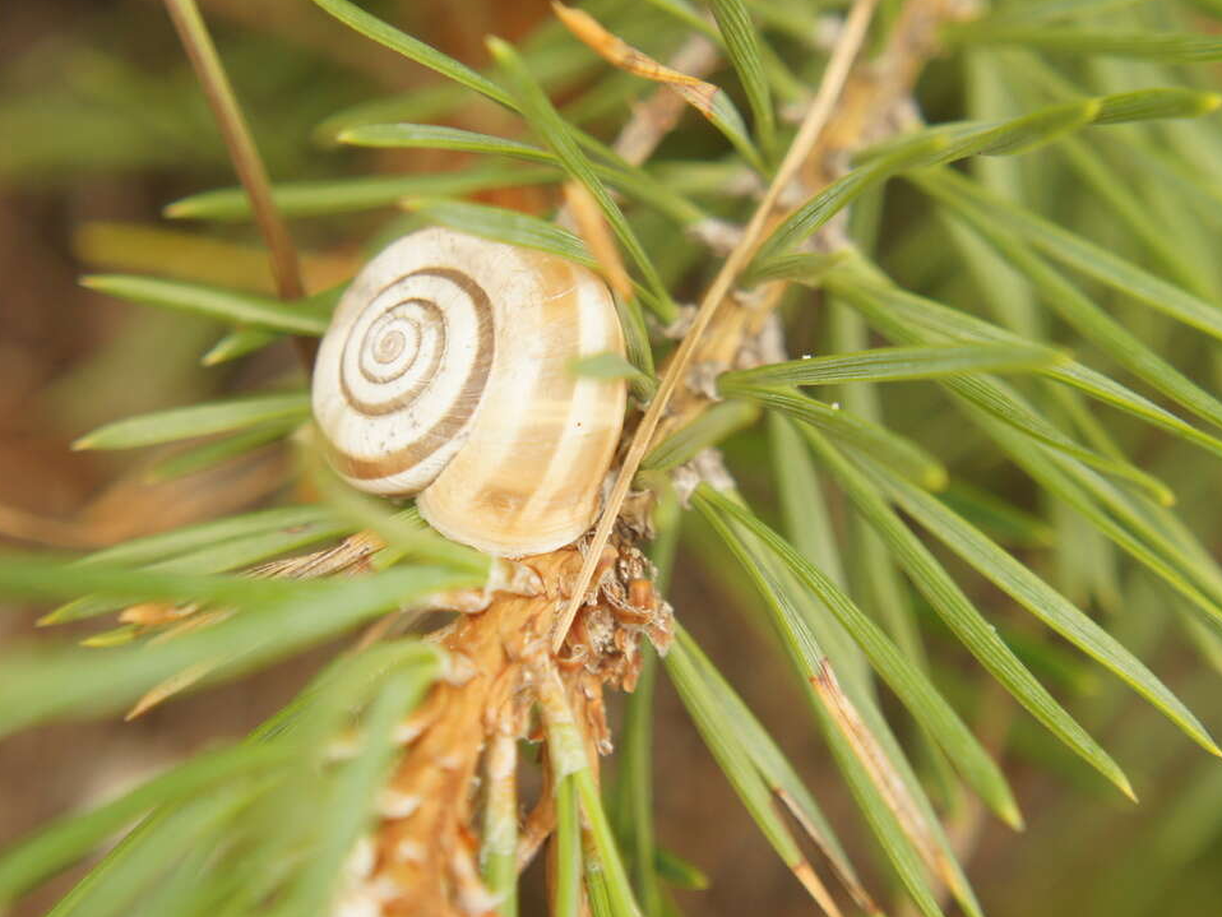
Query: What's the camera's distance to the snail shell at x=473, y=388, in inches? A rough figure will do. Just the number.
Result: 3
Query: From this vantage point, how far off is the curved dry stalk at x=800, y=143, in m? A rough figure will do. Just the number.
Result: 0.08
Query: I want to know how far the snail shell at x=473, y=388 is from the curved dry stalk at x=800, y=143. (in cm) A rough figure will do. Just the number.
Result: 2
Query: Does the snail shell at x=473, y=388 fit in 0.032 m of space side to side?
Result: yes
